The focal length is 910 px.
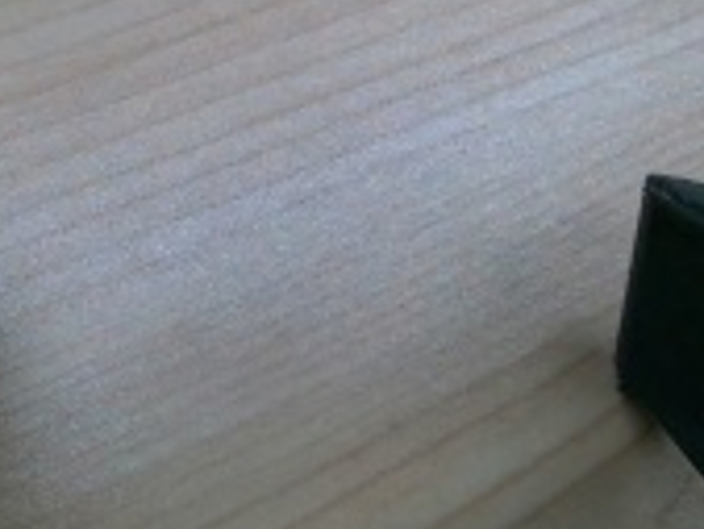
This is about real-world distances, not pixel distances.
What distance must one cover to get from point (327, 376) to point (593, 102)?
2.14 inches

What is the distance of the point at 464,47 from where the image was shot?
13.0cm

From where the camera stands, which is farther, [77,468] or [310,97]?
[310,97]

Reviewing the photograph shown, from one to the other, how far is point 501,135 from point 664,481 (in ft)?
0.15

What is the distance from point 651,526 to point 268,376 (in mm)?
45

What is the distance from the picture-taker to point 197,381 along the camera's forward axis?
4.18 inches

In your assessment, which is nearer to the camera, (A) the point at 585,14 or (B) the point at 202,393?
(B) the point at 202,393

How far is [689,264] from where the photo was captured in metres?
0.09

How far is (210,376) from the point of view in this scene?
10.7 cm

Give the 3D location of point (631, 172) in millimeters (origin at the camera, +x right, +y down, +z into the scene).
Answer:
(36, -12, 126)

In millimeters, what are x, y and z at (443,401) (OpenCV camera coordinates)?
(10, 16, 110)

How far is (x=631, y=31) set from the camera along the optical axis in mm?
135

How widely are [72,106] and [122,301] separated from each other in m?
0.03

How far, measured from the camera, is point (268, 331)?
11.0 cm

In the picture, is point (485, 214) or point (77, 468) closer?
point (77, 468)

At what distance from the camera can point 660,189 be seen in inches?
3.60

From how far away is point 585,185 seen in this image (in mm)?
124

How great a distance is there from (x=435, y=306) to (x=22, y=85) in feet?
0.20

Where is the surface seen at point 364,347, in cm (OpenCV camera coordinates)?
(0.1, 1.0, 11.1)

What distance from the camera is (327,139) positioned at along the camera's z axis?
12.1 cm

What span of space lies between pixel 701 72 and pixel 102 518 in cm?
10.0
